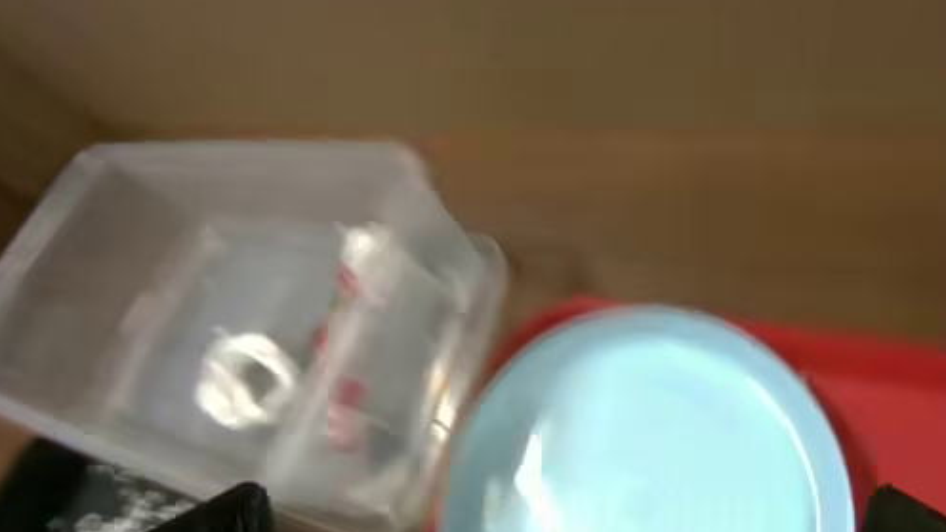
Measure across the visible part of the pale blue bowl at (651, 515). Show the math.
Physical size ~ 18.0 cm
Edge pixels: (452, 470), (845, 470)
Size in pixels = 845 - 452 = 393 px
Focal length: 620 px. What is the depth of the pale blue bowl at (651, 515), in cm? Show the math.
Distance from the camera = focal length * physical size / size in pixels = 620 * 18.0 / 393 = 28.4 cm
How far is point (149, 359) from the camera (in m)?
0.46
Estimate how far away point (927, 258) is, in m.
0.29
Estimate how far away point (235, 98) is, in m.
0.54
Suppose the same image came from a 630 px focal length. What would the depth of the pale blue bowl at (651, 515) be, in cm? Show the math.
Distance from the camera = focal length * physical size / size in pixels = 630 * 18.0 / 393 = 28.9 cm
